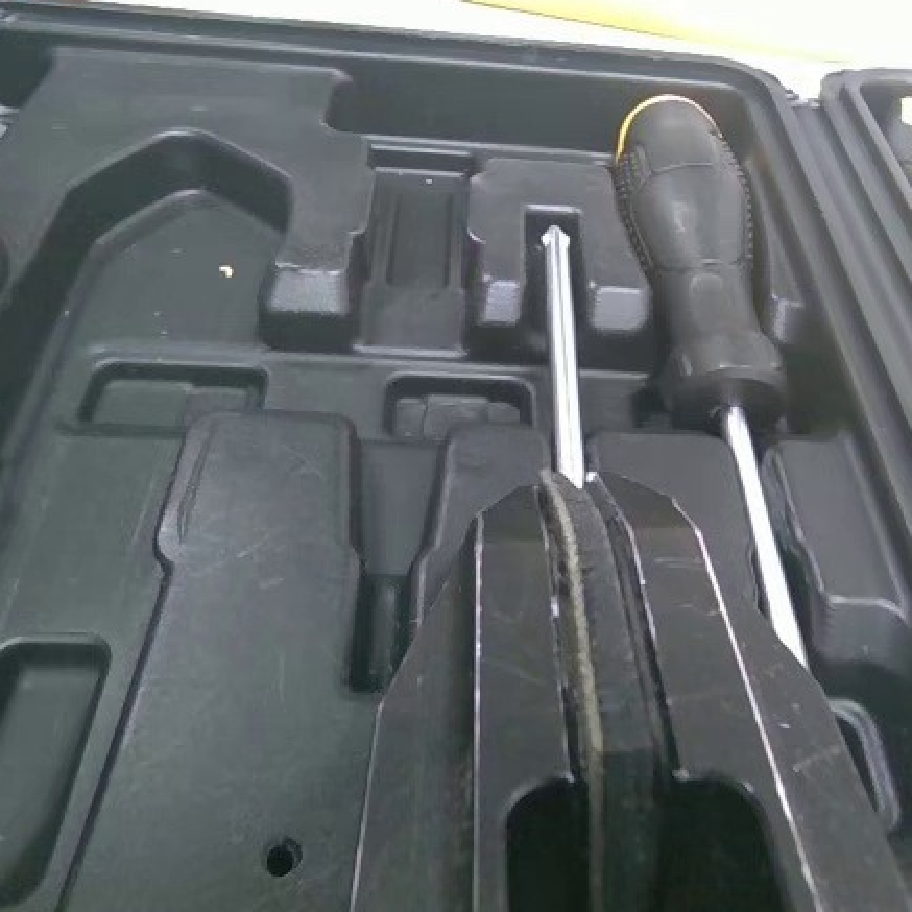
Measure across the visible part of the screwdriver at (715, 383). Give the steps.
Actual size ≈ 2.0 cm
Edge pixels: (663, 395), (782, 369)
Size in the image = √((782 − 663)² + (395 − 369)²) = 122 px
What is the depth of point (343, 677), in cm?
9.7
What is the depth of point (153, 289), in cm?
15.0
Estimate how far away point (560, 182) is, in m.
0.165
